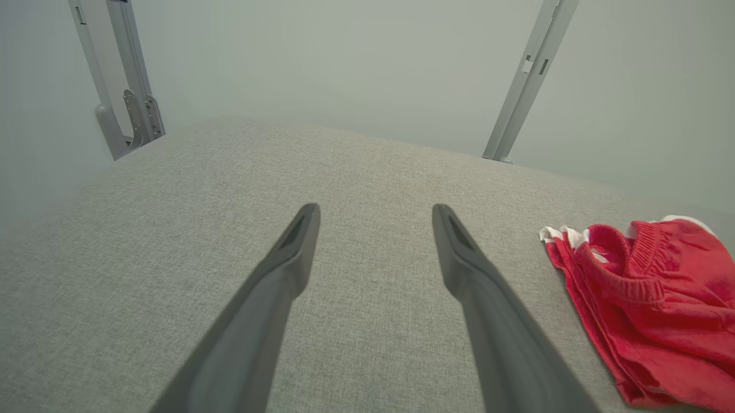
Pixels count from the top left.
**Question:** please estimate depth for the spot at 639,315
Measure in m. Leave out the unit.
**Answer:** 0.177

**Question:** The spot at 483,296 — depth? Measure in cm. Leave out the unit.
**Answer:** 6.8

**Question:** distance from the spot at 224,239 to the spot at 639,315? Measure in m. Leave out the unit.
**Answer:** 0.308

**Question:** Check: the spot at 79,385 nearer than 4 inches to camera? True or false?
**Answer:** False.

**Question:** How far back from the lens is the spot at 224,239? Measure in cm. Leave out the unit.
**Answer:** 22.9

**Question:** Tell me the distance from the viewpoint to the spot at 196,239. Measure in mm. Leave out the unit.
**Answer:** 225

